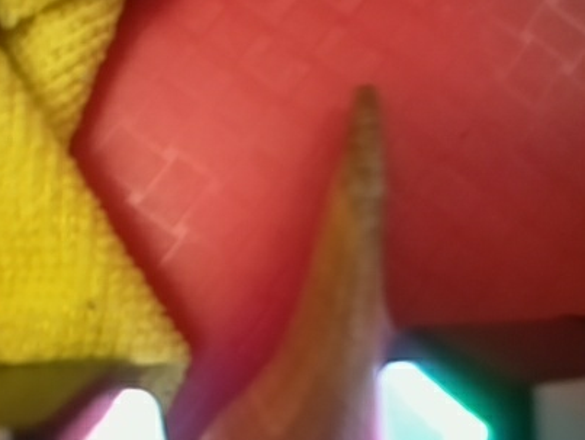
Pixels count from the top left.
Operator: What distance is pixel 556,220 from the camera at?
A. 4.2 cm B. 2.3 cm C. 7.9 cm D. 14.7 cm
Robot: C
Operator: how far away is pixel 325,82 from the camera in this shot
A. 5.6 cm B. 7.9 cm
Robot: B
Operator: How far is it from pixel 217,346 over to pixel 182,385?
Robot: 0.8 cm
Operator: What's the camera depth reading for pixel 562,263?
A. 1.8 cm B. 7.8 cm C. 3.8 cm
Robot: B
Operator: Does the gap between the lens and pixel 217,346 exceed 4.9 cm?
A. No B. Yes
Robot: B
